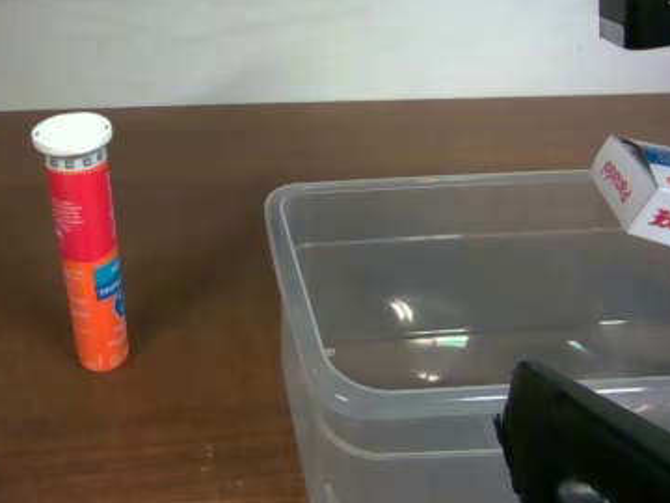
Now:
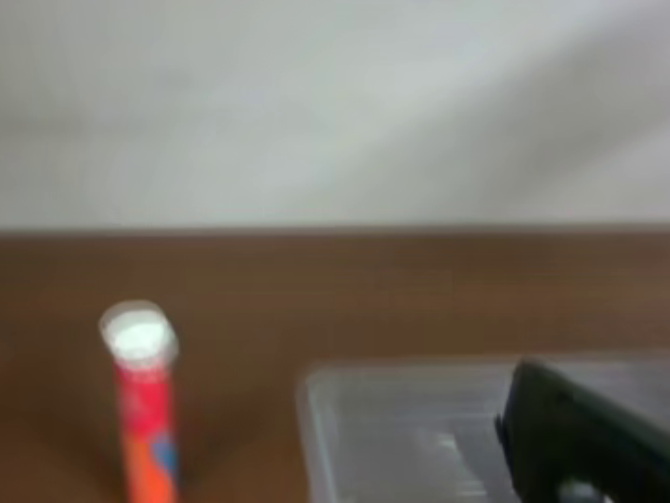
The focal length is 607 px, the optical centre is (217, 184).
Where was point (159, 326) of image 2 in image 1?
[98, 122]
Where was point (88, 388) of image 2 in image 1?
[34, 249]
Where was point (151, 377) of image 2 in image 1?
[91, 177]
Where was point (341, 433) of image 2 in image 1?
[315, 254]
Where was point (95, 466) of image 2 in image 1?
[40, 320]
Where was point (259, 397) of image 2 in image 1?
[226, 253]
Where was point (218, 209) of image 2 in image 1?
[182, 84]
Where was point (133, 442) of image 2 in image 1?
[74, 265]
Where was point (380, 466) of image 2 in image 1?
[360, 297]
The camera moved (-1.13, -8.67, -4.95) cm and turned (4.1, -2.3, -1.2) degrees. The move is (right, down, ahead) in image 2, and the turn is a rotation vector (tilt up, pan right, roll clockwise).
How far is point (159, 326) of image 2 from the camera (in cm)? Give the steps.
Same point in image 1: (98, 122)
Lens distortion: small
Corrected for the turn = (98, 122) rotated by (-4.1, 2.3, 1.2) degrees = (124, 164)
Disparity in y = 164 − 326 = -162 px
Pixels from centre = 164 − 184 = -20 px
Depth = (focal length × move down − pixels from centre × move ahead) ÷ disparity = (607 × (-8.67) − (-20) × (-4.95)) ÷ (-162) = (-5262.69 − 99) ÷ (-162) = -5361.69 ÷ (-162) = 33.1 cm
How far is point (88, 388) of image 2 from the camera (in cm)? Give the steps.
Same point in image 1: (34, 249)
Lens distortion: small
Corrected for the turn = (34, 249) rotated by (-4.1, 2.3, 1.2) degrees = (57, 289)
Disparity in y = 289 − 388 = -99 px
Pixels from centre = 289 − 184 = 105 px
Depth = (focal length × move down − pixels from centre × move ahead) ÷ disparity = (607 × (-8.67) − 105 × (-4.95)) ÷ (-99) = (-5262.69 − (-519.75)) ÷ (-99) = -4742.94 ÷ (-99) = 47.9 cm
